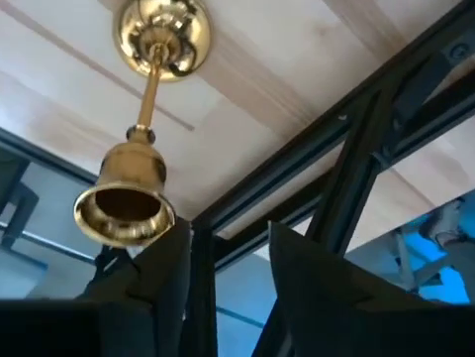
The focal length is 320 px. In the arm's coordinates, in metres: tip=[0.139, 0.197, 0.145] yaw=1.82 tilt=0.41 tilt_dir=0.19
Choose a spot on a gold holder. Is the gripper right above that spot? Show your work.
Gold holder: at (124, 209)
Spot straight below the gripper: (220, 49)
Offset right in the image ≈ -0.042 m
Offset up in the image ≈ -0.010 m
Image right, in the arm's axes = (cos(yaw), sin(yaw)) = (cos(1.82), sin(1.82)) = (-0.247, 0.969)
Image up, in the arm's axes = (-sin(yaw), cos(yaw)) = (-0.969, -0.247)
Move = offset right · image right + offset up · image up = -0.042 · (-0.247, 0.969) + (-0.010) · (-0.969, -0.247) = (0.020, -0.038) m
New position = tip + move = (0.139, 0.197) + (0.020, -0.038) = (0.159, 0.159) m
Length of the move = √(0.020² + (-0.038)²) = 0.043 m
Lined up (within 0.02 m)? 0.043 ≥ 0.02, so no
